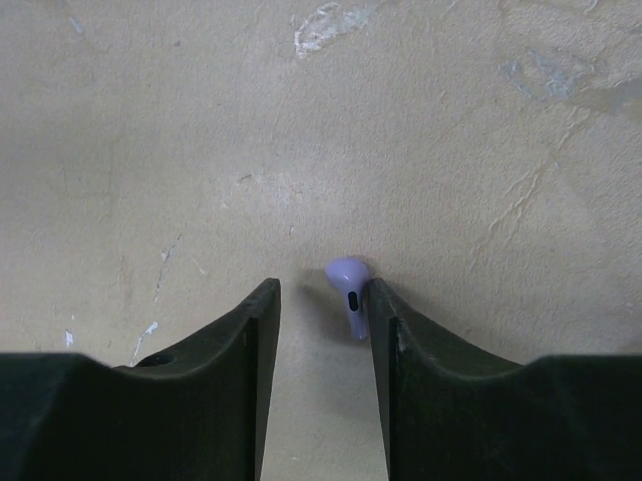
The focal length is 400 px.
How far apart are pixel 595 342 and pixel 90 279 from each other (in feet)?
0.715

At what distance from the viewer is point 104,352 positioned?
19.7cm

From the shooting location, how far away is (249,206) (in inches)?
6.41

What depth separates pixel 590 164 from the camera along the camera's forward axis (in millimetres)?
127

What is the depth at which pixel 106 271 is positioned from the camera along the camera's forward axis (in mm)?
189

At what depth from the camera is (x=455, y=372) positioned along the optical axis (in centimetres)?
6.3

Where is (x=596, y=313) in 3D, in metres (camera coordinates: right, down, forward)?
(0.092, 0.023, 0.133)

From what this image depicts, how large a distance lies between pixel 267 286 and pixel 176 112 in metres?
0.088

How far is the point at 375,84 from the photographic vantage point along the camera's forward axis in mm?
142

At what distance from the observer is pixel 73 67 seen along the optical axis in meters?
0.177

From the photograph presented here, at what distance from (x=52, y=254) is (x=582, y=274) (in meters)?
0.235

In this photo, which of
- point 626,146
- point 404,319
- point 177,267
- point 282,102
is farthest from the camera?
point 177,267

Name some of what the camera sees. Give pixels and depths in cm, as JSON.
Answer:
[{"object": "earbud", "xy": [348, 284], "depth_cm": 15.2}]

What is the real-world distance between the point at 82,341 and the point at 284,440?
0.381 feet

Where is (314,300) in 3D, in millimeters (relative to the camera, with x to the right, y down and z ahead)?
(-5, 22, 161)

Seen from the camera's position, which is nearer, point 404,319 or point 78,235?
point 404,319

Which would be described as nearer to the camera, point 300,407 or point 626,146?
point 626,146

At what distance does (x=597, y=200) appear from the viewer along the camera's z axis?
0.419ft
